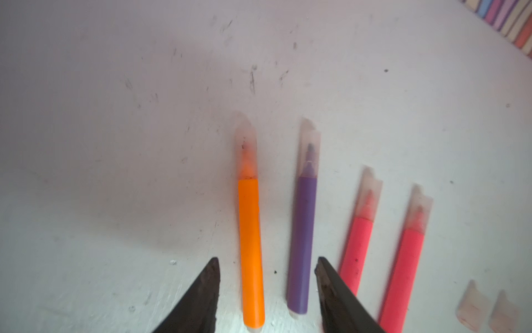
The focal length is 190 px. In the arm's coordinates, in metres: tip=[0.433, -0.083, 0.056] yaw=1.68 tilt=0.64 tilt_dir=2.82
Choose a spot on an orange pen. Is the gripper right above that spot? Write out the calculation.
Orange pen: at (251, 253)
Spot straight below the gripper: (250, 248)
Offset right in the picture ≈ 0.001 m
Offset up in the picture ≈ -0.004 m
Picture right, in the arm's axes = (cos(yaw), sin(yaw)) = (cos(1.68), sin(1.68)) = (-0.109, 0.994)
Picture up, in the arm's axes = (-sin(yaw), cos(yaw)) = (-0.994, -0.109)
Move = offset right · picture right + offset up · picture up = 0.001 · (-0.109, 0.994) + (-0.004) · (-0.994, -0.109) = (0.004, 0.001) m
Goal = tip + move = (0.433, -0.083) + (0.004, 0.001) = (0.437, -0.082) m
Length of the move = √(0.004² + 0.001²) = 0.004 m
Lined up (within 0.02 m)? 0.004 < 0.02, so yes
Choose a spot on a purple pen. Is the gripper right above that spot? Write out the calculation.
Purple pen: at (302, 245)
Spot straight below the gripper: (250, 248)
Offset right in the picture ≈ 0.039 m
Offset up in the picture ≈ -0.002 m
Picture right, in the arm's axes = (cos(yaw), sin(yaw)) = (cos(1.68), sin(1.68)) = (-0.109, 0.994)
Picture up, in the arm's axes = (-sin(yaw), cos(yaw)) = (-0.994, -0.109)
Move = offset right · picture right + offset up · picture up = 0.039 · (-0.109, 0.994) + (-0.002) · (-0.994, -0.109) = (-0.002, 0.039) m
Goal = tip + move = (0.433, -0.083) + (-0.002, 0.039) = (0.431, -0.044) m
Length of the move = √((-0.002)² + 0.039²) = 0.039 m
Lined up (within 0.02 m)? 0.039 ≥ 0.02, so no
